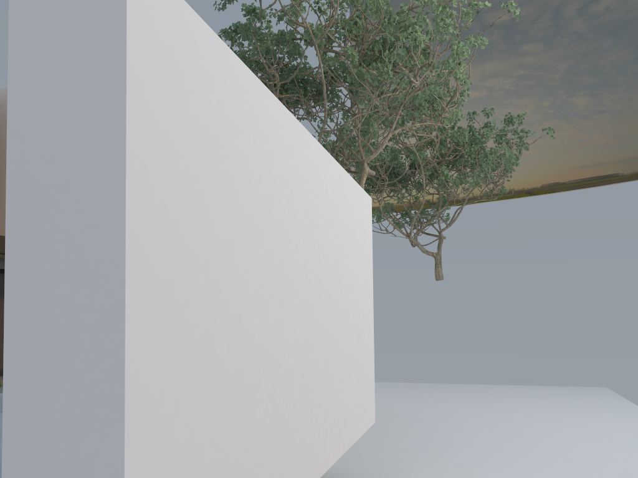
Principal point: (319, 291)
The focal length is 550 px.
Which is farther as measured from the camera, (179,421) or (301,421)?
(301,421)

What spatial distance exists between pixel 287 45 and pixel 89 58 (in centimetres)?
539

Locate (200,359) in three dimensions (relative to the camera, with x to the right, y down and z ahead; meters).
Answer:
(-0.48, 0.28, 2.22)

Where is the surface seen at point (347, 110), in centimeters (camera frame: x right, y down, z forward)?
(47, -290, 883)

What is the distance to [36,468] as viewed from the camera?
1.83 meters

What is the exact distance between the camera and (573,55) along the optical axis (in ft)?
55.3

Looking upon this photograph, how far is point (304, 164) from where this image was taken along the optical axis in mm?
3619

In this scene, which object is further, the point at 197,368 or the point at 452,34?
the point at 452,34

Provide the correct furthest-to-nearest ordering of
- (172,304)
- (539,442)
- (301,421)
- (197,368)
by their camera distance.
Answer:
(539,442)
(301,421)
(197,368)
(172,304)

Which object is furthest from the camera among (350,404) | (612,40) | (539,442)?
(612,40)

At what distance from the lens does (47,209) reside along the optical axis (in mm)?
1861

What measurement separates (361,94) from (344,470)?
4574 millimetres

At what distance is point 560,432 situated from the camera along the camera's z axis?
8.07 m

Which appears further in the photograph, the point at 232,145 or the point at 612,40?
the point at 612,40

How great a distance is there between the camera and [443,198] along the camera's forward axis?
14.7 metres

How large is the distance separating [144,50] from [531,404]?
10.4 metres

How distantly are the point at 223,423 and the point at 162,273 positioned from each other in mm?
785

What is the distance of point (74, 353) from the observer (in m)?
1.80

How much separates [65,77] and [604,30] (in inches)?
729

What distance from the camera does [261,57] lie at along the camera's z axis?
6817mm

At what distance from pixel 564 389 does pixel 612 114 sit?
8.72 metres

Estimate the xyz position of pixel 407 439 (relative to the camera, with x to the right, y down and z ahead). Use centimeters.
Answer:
(124, 210, 774)

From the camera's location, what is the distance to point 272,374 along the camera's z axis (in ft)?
9.75
